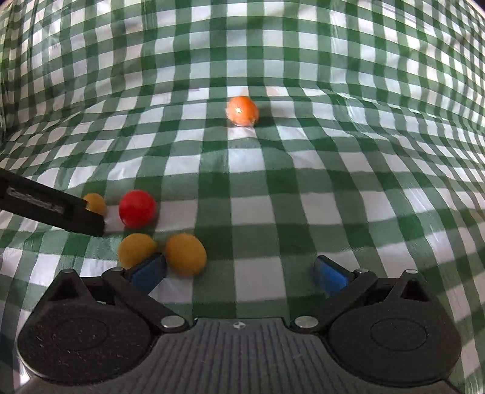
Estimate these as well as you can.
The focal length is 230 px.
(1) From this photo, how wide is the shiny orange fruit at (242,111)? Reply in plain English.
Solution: The breadth of the shiny orange fruit at (242,111) is about 4.1 cm.
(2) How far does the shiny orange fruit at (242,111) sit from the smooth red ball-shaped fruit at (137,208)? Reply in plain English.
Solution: As the crow flies, the smooth red ball-shaped fruit at (137,208) to the shiny orange fruit at (242,111) is 16.5 cm.
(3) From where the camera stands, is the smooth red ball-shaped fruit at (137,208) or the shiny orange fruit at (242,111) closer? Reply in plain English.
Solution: In the depth comparison of the smooth red ball-shaped fruit at (137,208) and the shiny orange fruit at (242,111), the closer one is the smooth red ball-shaped fruit.
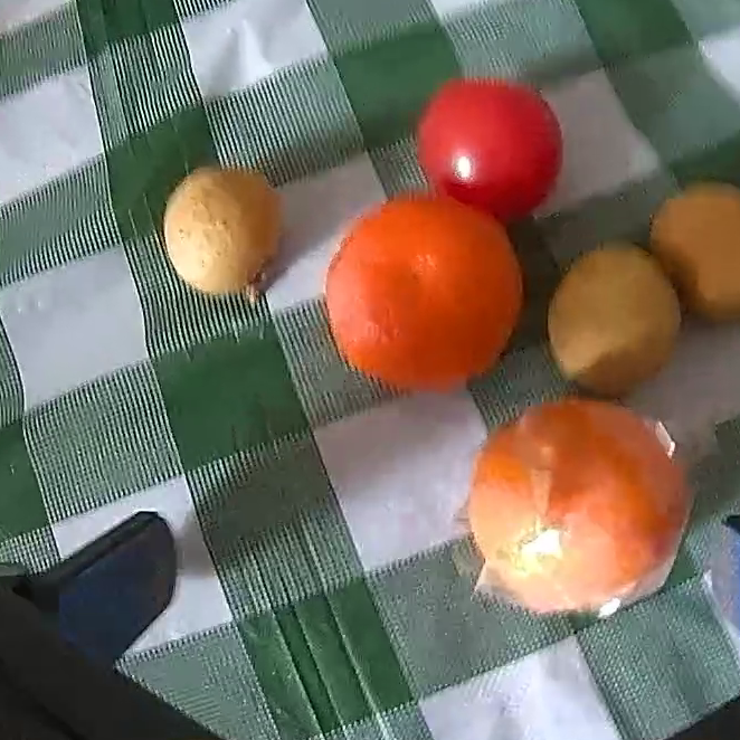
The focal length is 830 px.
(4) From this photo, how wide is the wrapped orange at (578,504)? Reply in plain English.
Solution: The breadth of the wrapped orange at (578,504) is about 3.7 cm.
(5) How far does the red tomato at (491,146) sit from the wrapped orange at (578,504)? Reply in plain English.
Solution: As the crow flies, the wrapped orange at (578,504) to the red tomato at (491,146) is 7.3 cm.
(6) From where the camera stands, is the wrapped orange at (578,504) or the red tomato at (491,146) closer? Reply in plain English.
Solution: In the depth comparison of the wrapped orange at (578,504) and the red tomato at (491,146), the closer one is the wrapped orange.
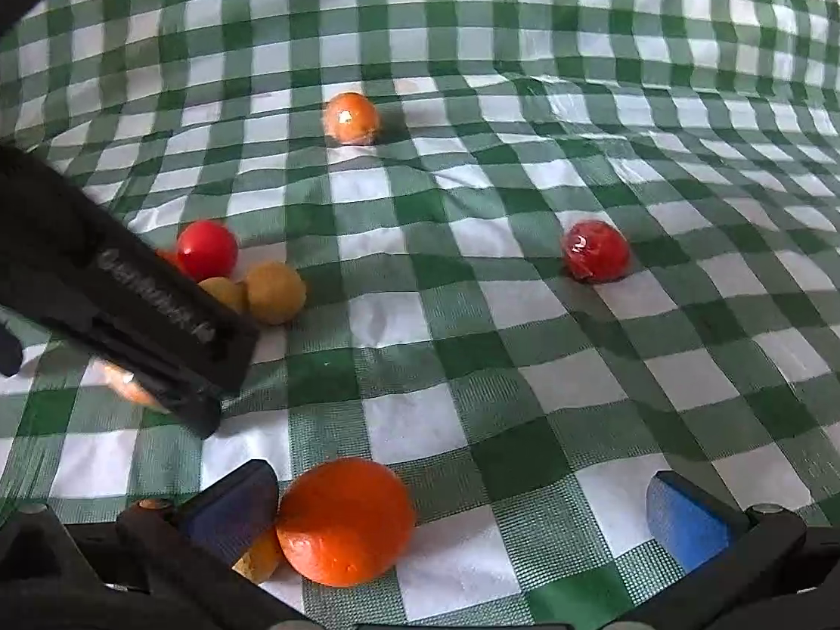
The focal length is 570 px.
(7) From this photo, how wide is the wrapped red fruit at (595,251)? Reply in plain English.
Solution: The breadth of the wrapped red fruit at (595,251) is about 3.3 cm.
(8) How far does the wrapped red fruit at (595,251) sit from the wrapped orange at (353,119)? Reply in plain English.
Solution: As the crow flies, the wrapped orange at (353,119) to the wrapped red fruit at (595,251) is 19.8 cm.
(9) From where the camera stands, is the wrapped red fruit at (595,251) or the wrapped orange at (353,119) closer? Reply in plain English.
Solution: In the depth comparison of the wrapped red fruit at (595,251) and the wrapped orange at (353,119), the closer one is the wrapped red fruit.
